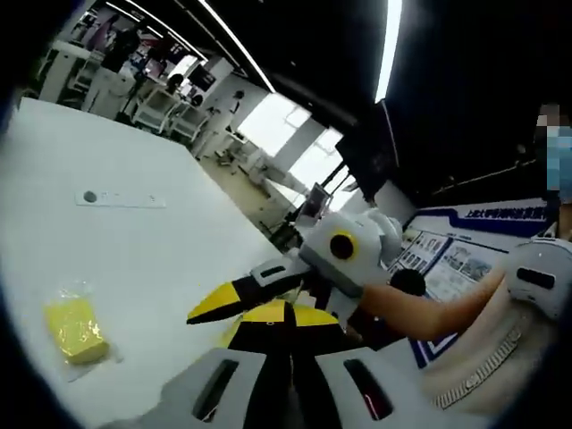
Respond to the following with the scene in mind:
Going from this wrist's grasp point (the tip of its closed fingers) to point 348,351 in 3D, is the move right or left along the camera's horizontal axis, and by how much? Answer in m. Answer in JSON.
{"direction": "right", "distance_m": 0.023}

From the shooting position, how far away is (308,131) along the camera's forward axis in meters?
4.878

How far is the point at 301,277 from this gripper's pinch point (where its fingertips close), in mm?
54

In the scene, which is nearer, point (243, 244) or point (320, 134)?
point (243, 244)

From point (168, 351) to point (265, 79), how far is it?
576.3 centimetres

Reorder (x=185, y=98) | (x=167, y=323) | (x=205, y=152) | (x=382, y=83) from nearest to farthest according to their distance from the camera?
(x=167, y=323) < (x=382, y=83) < (x=185, y=98) < (x=205, y=152)

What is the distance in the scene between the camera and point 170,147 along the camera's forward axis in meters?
0.851

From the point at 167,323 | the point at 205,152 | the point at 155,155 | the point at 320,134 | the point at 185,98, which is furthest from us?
the point at 320,134

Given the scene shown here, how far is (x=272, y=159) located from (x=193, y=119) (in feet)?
8.891

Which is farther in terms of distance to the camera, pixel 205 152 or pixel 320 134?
pixel 320 134

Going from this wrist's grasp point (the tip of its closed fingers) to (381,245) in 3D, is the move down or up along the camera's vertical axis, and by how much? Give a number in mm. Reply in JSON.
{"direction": "up", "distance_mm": 22}

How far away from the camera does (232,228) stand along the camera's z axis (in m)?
0.717

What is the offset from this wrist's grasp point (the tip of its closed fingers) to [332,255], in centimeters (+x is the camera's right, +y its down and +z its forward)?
(4.0, -1.5, 3.7)

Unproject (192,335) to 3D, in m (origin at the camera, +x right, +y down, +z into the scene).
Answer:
(-0.175, 0.218, 0.256)

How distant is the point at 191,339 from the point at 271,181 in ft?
7.521

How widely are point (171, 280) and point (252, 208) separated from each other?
3257 millimetres

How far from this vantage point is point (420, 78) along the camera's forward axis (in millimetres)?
1347

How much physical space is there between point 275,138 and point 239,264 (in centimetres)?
499.2

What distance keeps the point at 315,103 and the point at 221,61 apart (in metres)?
3.642

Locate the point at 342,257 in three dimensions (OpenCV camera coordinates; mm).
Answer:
(45, 37, 154)

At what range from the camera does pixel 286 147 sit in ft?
16.268

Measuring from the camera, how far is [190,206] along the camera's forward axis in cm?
60.4

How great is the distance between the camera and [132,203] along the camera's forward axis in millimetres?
375

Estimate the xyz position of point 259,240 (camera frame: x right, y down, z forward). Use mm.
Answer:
(-128, 113, 801)

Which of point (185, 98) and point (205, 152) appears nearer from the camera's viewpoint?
point (185, 98)

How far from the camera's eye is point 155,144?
725mm

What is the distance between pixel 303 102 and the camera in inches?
185.07
